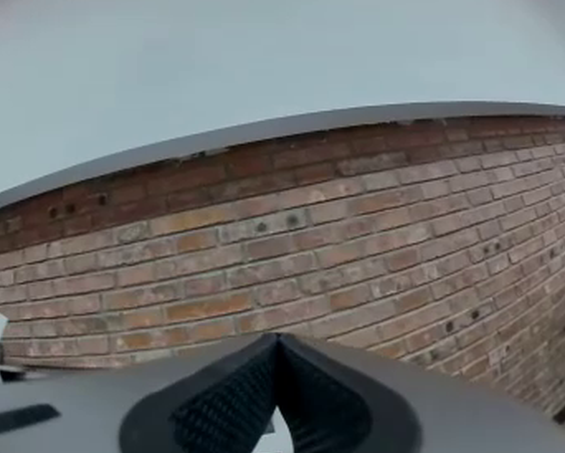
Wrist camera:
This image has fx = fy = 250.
Q: Find the distance between the point at column 119, row 47 and the point at column 207, row 230. Report lengths in cm.
A: About 65.0cm.
Q: Depth estimate for the point at column 119, row 228, please. Report lengths in cm.
A: About 63.9cm.
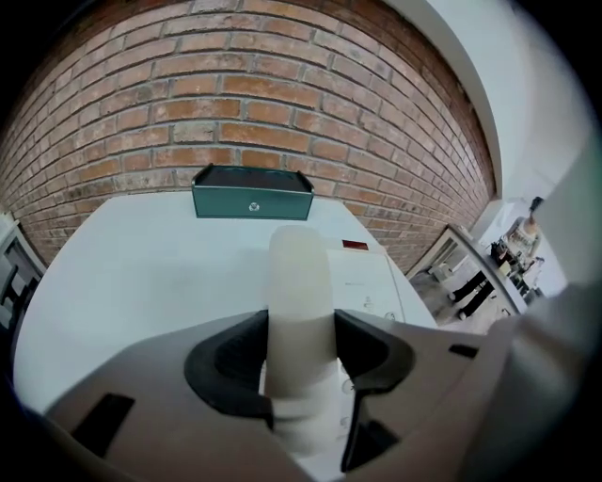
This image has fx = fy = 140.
Q: Find the distance between the cream telephone handset located at column 301, row 283 and the point at column 376, row 233. Report lengths in cm.
A: About 73.0cm.
Q: Depth estimate for the point at column 376, row 233, please. Report lengths in cm.
A: About 70.0cm.
